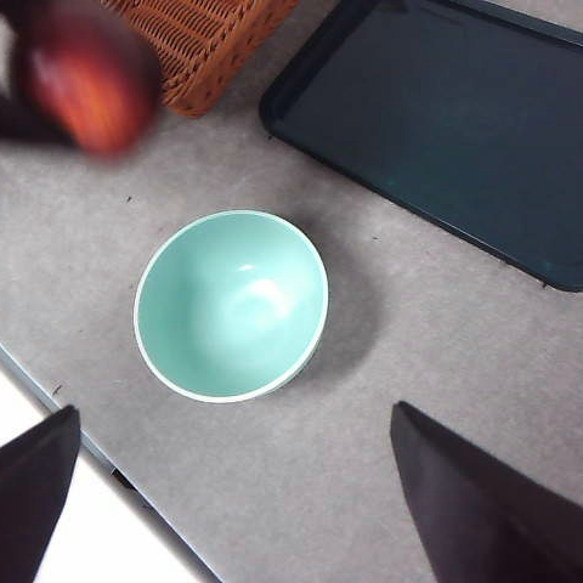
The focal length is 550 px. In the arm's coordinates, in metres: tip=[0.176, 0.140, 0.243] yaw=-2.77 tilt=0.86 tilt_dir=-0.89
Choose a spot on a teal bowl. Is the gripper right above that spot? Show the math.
Teal bowl: at (232, 298)
Spot straight below the gripper: (362, 497)
Gap right in the picture: about -0.077 m
Gap up in the picture: about 0.131 m
Picture right, in the arm's axes = (cos(yaw), sin(yaw)) = (cos(-2.77), sin(-2.77)) = (-0.932, -0.363)
Picture up, in the arm's axes = (-sin(yaw), cos(yaw)) = (0.363, -0.932)
Move = gap right * picture right + gap up * picture up = -0.077 * (-0.932, -0.363) + 0.131 * (0.363, -0.932) = (0.119, -0.094) m
Target = tip + move = (0.176, 0.140) + (0.119, -0.094) = (0.295, 0.046) m
Distance to move = sqrt(0.119^2 + (-0.094)^2) = 0.152 m
Lined up (within 0.02 m)? 0.152 >= 0.02, so no
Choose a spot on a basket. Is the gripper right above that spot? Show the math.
Basket: at (216, 39)
Spot straight below the gripper: (362, 497)
Gap right in the picture: about -0.065 m
Gap up in the picture: about 0.297 m
Picture right, in the arm's axes = (cos(yaw), sin(yaw)) = (cos(-2.77), sin(-2.77)) = (-0.932, -0.363)
Picture up, in the arm's axes = (-sin(yaw), cos(yaw)) = (0.363, -0.932)
Move = gap right * picture right + gap up * picture up = -0.065 * (-0.932, -0.363) + 0.297 * (0.363, -0.932) = (0.168, -0.253) m
Target = tip + move = (0.176, 0.140) + (0.168, -0.253) = (0.344, -0.113) m
Distance to move = sqrt(0.168^2 + (-0.253)^2) = 0.304 m
Lined up (within 0.02 m)? 0.304 >= 0.02, so no
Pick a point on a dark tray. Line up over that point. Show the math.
Dark tray: at (467, 109)
Spot straight below the gripper: (362, 497)
Gap right in the picture: about 0.094 m
Gap up in the picture: about 0.246 m
Picture right, in the arm's axes = (cos(yaw), sin(yaw)) = (cos(-2.77), sin(-2.77)) = (-0.932, -0.363)
Picture up, in the arm's axes = (-sin(yaw), cos(yaw)) = (0.363, -0.932)
Move = gap right * picture right + gap up * picture up = 0.094 * (-0.932, -0.363) + 0.246 * (0.363, -0.932) = (0.002, -0.263) m
Target = tip + move = (0.176, 0.140) + (0.002, -0.263) = (0.178, -0.123) m
Distance to move = sqrt(0.002^2 + (-0.263)^2) = 0.263 m
Lined up to begin with (within 0.02 m)? 0.263 >= 0.02, so no
